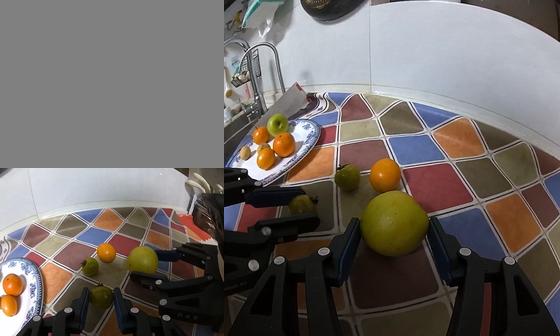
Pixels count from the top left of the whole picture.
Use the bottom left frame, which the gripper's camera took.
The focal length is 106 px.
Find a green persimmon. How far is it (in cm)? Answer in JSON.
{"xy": [101, 297], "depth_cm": 10.8}
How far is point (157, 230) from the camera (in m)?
0.288
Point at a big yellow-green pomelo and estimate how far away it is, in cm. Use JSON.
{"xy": [142, 260], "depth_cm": 13.7}
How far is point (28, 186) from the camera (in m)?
0.173
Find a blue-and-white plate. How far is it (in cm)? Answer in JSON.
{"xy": [33, 284], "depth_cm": 15.0}
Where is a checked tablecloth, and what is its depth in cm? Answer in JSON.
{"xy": [71, 255], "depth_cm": 21.0}
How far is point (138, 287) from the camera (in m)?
0.160
